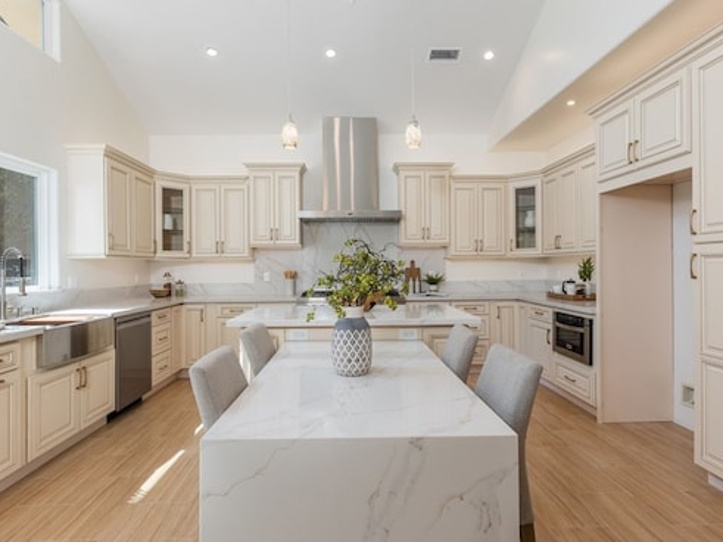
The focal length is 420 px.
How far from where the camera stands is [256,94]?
4.78m

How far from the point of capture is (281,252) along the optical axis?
529cm

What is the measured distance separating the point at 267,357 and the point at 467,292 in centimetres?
354

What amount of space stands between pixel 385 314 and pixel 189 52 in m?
3.44

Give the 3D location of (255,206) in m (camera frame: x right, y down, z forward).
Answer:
(-1.25, -0.76, 4.94)

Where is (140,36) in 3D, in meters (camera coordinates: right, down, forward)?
(-2.19, -2.33, 4.14)

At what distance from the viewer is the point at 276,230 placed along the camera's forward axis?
495 centimetres

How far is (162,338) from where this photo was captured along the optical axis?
4304 mm

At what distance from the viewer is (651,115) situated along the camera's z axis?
2.71 meters

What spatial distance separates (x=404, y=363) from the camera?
206cm

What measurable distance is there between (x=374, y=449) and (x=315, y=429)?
19 centimetres

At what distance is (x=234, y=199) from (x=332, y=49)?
6.53 ft

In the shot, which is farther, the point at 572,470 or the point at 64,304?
the point at 64,304

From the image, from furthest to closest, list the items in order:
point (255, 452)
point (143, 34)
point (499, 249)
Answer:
point (499, 249) → point (143, 34) → point (255, 452)

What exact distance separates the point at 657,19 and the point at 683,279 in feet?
6.08

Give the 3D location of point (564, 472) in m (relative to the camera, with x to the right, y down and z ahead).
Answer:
(1.24, 1.23, 2.58)

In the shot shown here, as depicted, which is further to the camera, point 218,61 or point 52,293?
point 218,61

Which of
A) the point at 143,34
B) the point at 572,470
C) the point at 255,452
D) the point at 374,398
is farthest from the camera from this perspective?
the point at 143,34

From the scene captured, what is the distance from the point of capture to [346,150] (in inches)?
199

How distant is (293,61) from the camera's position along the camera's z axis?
4424 millimetres

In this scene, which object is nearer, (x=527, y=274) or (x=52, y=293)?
(x=52, y=293)

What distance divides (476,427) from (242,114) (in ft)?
15.7

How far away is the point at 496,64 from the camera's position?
4.50 m
